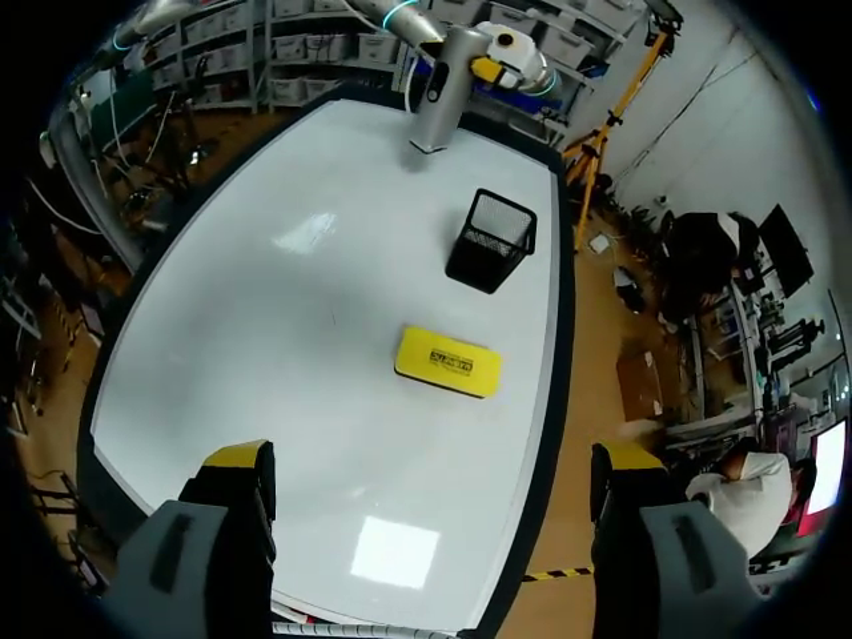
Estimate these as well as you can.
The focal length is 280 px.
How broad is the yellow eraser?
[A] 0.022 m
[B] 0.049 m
B
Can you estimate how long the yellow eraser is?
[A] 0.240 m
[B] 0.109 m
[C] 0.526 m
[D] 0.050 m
B
